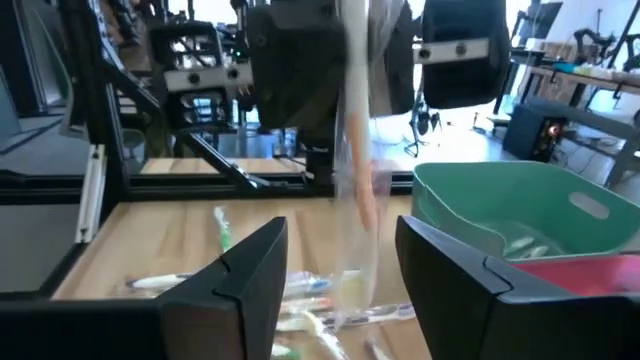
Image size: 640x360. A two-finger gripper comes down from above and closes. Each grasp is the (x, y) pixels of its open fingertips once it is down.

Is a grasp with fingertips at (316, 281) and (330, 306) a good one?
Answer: No

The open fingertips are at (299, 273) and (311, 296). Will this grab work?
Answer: Yes

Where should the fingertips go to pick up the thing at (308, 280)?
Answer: [[283, 274], [319, 296]]

